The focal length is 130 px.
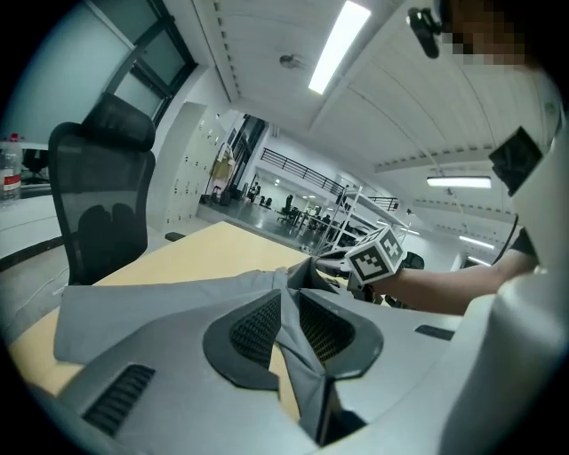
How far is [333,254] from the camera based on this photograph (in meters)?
0.318

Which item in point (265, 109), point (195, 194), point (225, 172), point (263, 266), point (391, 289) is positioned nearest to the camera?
point (391, 289)

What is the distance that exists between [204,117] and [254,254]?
2022mm

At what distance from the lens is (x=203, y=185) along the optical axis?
7.148 feet

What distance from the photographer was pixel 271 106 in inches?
91.98

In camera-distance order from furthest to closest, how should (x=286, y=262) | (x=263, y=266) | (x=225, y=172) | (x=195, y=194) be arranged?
(x=225, y=172), (x=195, y=194), (x=286, y=262), (x=263, y=266)

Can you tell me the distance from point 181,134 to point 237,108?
183.4cm

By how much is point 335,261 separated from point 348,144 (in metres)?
3.339

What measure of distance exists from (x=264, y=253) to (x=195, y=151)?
6.292 feet

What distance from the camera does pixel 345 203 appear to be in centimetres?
307.1

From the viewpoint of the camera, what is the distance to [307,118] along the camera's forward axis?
2366 millimetres

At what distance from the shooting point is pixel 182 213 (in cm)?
186.8

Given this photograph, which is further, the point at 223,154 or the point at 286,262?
the point at 223,154

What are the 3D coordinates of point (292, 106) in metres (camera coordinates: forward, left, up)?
(2.129, -0.101, 2.371)

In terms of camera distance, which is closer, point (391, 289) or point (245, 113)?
point (391, 289)

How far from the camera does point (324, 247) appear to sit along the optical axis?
3043 mm

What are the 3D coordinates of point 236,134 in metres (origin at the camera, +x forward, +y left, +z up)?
(3.390, 1.532, 2.719)

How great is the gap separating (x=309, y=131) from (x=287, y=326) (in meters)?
3.271

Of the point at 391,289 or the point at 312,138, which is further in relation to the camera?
the point at 312,138

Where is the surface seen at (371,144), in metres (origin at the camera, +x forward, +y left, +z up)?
(2.258, -1.715, 1.689)

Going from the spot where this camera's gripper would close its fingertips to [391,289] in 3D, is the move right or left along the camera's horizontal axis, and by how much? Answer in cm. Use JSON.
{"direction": "right", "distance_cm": 18.8}

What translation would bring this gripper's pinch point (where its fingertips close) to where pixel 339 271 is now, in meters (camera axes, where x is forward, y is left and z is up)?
(0.158, -0.101, -0.043)

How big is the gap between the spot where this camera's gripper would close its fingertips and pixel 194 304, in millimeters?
242

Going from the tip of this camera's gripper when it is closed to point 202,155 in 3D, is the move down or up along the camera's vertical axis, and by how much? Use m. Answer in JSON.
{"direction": "up", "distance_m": 1.161}

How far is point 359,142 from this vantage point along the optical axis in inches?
94.41

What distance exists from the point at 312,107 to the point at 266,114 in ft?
3.569

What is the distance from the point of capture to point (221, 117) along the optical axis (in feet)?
7.590
